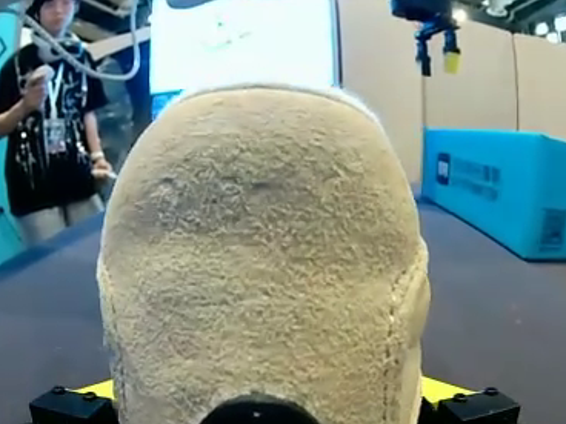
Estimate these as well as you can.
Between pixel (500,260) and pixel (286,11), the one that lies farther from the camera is pixel (286,11).
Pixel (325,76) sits 1.72m from the camera.
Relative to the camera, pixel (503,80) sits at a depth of 1.89m.
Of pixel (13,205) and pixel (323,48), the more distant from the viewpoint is pixel (323,48).
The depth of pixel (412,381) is 0.06m.
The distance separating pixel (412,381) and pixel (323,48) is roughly 1.90m.
